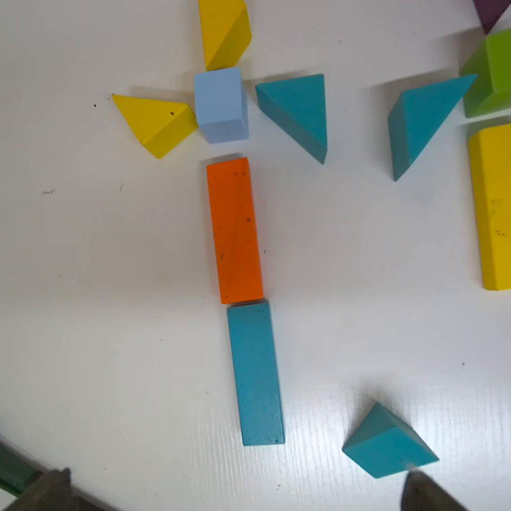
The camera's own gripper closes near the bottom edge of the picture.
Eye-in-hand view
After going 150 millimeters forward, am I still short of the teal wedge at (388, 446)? No
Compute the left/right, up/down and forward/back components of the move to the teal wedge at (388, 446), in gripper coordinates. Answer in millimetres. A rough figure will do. Right: 91 millimeters, down: 75 millimeters, forward: 78 millimeters
